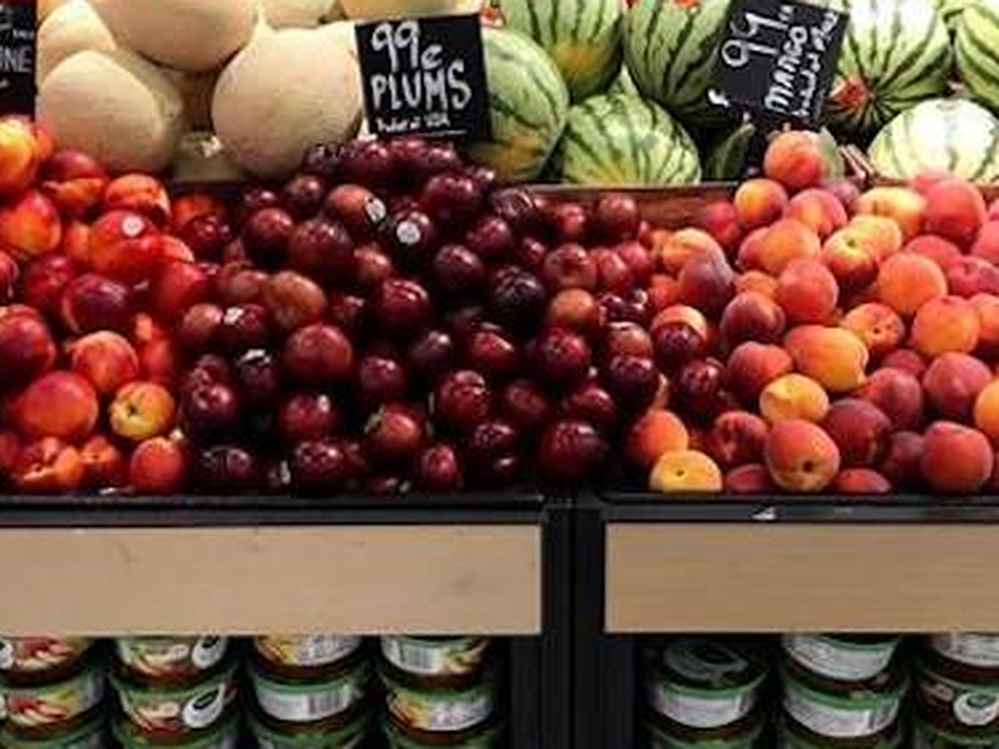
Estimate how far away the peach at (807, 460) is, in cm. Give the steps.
Opposite edges: (763, 456), (841, 456)
Actual size ≈ 7.4 cm
Size in pixels = 841 - 763 = 78 px
Focal length ≈ 1460 px
Distance = focal length × actual size / size in pixels = 1460 × 7.4 / 78 = 138.5 cm
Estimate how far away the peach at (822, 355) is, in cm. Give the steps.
Opposite edges: (785, 349), (868, 349)
Actual size ≈ 8.3 cm
Size in pixels = 868 - 785 = 83 px
Distance = focal length × actual size / size in pixels = 1460 × 8.3 / 83 = 146.0 cm
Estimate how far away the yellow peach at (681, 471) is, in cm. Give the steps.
Opposite edges: (648, 475), (723, 474)
Actual size ≈ 7.1 cm
Size in pixels = √((723 - 648)² + (475 - 474)²) = 75 px
Distance = focal length × actual size / size in pixels = 1460 × 7.1 / 75 = 138.2 cm
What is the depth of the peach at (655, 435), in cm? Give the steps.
Opposite edges: (627, 453), (684, 423)
Actual size ≈ 6.3 cm
Size in pixels = √((684 - 627)² + (453 - 423)²) = 64 px
Distance = focal length × actual size / size in pixels = 1460 × 6.3 / 64 = 143.7 cm
